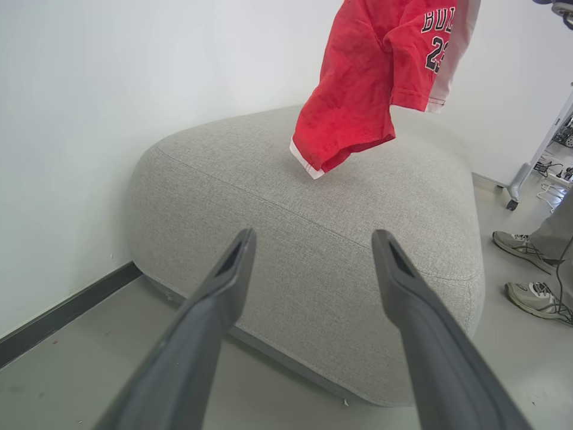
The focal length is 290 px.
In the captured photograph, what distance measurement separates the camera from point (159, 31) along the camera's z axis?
46.1cm

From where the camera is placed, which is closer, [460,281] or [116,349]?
[460,281]

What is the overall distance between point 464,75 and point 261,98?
4.471ft

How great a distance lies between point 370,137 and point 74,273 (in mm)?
530

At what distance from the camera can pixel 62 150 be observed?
16.31 inches

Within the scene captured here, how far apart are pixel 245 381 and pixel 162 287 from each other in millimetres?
224

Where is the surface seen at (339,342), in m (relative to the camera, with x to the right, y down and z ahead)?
(0.073, 0.174, 0.379)

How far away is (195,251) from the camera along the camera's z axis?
0.438 metres

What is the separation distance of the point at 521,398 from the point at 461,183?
1.602ft

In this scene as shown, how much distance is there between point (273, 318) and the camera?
419 mm

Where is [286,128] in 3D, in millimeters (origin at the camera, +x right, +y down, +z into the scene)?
(2, -162, 556)

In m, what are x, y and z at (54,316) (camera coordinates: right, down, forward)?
(-0.390, 0.171, 0.498)

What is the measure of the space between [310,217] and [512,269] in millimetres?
1020

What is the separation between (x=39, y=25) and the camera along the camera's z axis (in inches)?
13.19

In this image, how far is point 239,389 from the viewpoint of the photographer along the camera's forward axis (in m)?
0.492

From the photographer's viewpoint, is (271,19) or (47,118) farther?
(271,19)

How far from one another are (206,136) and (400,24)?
12.36 inches

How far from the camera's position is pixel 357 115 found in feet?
1.211

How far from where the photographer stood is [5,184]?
1.218 ft

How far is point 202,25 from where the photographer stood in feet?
1.715

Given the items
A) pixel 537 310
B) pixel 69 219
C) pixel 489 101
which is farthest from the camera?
pixel 489 101

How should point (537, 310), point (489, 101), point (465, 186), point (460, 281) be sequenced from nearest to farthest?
point (460, 281)
point (465, 186)
point (537, 310)
point (489, 101)

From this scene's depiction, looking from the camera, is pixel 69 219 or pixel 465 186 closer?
pixel 69 219
